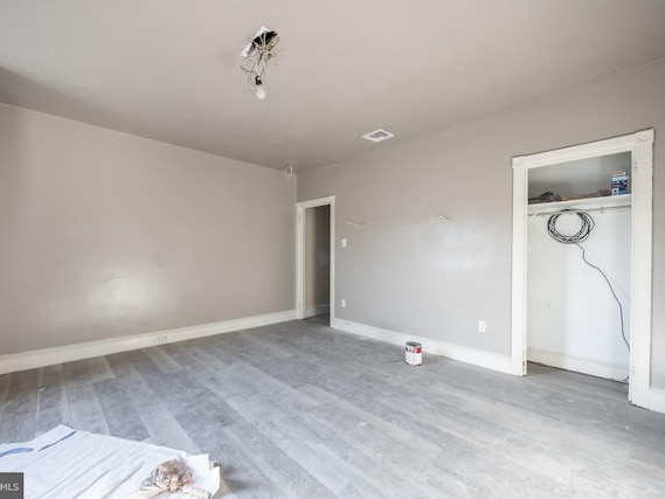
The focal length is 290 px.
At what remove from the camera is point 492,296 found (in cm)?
321

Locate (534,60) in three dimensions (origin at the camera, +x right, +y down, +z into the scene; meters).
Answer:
(1.52, -1.43, 2.32)

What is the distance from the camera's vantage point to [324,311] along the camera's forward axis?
5.92 m

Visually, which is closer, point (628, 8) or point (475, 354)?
point (628, 8)

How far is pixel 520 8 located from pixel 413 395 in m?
2.82

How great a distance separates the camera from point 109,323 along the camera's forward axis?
337 cm

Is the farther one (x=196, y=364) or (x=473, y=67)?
(x=196, y=364)

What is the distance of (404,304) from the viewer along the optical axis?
3.92m

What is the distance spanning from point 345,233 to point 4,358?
4175mm

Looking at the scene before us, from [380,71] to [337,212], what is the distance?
2522 millimetres

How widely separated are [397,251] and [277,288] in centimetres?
226

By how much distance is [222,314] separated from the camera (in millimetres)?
4387

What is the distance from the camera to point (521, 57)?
228 centimetres

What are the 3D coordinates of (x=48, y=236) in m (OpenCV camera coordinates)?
(-3.06, -0.14, 3.00)

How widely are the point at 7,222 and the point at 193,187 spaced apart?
6.35ft

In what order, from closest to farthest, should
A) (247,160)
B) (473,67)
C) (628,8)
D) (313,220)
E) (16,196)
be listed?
1. (628,8)
2. (473,67)
3. (16,196)
4. (247,160)
5. (313,220)

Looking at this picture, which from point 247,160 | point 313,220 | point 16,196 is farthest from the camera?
point 313,220

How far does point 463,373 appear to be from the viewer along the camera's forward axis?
3.07m

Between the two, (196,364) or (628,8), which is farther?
(196,364)

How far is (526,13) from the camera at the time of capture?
1855 mm

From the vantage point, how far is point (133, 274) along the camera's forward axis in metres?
3.56

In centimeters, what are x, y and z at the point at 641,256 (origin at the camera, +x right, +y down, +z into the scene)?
(242, 6, 247)

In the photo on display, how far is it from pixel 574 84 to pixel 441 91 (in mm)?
1132
